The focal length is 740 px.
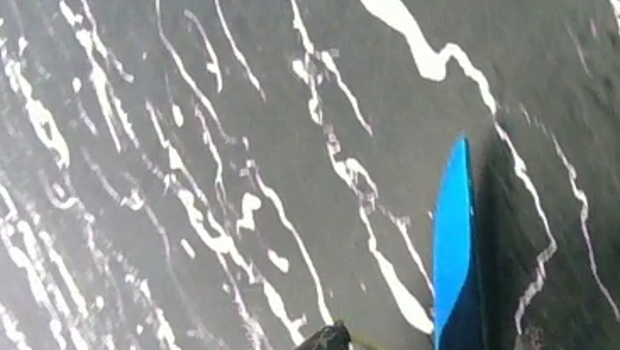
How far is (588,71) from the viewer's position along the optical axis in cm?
13.7

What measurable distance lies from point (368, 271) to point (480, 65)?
0.080 meters

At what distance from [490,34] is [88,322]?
0.376m

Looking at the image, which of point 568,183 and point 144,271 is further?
point 144,271

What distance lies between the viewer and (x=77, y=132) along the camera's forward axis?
0.378 m

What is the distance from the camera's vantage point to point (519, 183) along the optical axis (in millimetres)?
159

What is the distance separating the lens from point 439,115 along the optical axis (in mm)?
175

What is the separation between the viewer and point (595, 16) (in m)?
0.133

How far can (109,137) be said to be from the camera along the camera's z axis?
347 millimetres

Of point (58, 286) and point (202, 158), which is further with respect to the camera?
point (58, 286)

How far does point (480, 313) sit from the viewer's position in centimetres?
17.7

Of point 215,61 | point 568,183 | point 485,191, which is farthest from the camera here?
point 215,61

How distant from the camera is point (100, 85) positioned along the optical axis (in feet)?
1.100

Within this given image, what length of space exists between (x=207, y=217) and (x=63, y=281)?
0.742ft

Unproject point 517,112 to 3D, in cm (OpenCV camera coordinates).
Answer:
(4.4, -1.4, 15.5)

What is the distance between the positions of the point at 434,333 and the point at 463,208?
0.042 meters

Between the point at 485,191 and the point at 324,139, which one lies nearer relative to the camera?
the point at 485,191

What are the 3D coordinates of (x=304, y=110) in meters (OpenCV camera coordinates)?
(-0.001, -0.018, 0.220)

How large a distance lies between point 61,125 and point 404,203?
244mm

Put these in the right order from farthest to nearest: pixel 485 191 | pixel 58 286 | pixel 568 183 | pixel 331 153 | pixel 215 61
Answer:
pixel 58 286, pixel 215 61, pixel 331 153, pixel 485 191, pixel 568 183

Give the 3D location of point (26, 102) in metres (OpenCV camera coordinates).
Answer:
(-0.143, -0.036, 0.425)

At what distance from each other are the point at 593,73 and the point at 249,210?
151mm

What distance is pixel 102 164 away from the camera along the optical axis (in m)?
0.365
